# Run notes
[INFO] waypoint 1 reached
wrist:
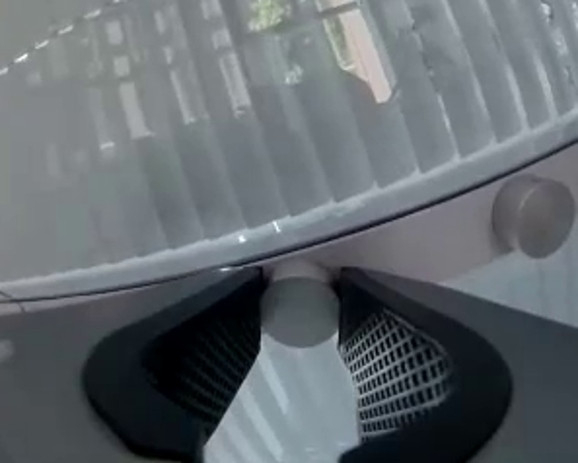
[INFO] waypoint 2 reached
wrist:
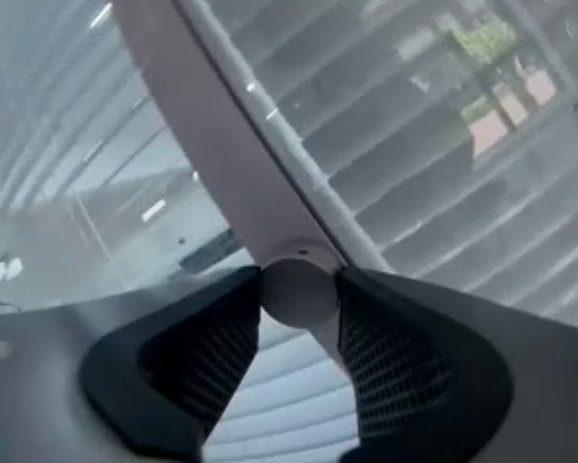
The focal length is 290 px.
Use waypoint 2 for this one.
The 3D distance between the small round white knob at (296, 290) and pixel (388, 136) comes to 72 millimetres.
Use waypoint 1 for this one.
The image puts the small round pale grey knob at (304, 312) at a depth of 116 millimetres.
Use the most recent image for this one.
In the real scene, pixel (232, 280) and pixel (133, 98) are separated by 116 millimetres, point to point.
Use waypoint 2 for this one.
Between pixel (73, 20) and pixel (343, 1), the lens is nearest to pixel (343, 1).
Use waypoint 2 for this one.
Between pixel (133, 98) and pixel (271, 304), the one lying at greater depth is pixel (133, 98).
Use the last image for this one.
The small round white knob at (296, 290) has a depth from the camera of 112 millimetres.
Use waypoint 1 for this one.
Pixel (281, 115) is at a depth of 101 millimetres.
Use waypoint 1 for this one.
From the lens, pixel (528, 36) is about 82 millimetres away.
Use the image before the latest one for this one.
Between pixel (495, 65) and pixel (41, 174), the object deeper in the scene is pixel (41, 174).
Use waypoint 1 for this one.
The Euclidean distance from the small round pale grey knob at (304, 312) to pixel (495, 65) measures 124 millimetres.
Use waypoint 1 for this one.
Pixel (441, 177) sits 104 millimetres from the camera.
